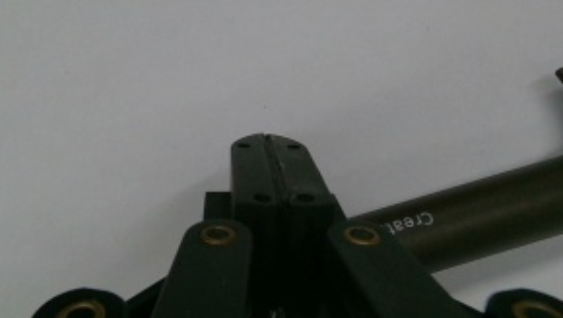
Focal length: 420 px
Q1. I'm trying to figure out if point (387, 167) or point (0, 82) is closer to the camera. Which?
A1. Point (387, 167).

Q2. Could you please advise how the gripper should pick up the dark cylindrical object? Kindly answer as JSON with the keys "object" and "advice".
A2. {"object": "dark cylindrical object", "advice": "Open the jaws first, line them up across the cylinder's long axis, and close gently so it does not roll away."}

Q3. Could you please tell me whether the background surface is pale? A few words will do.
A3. Yes, it is pale.

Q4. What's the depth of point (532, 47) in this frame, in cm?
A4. 14cm.

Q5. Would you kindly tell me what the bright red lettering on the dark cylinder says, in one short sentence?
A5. The lettering is actually white rather than red, and the visible part reads "Creat".

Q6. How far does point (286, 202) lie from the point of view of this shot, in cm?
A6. 8cm.

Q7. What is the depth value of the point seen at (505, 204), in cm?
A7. 11cm.

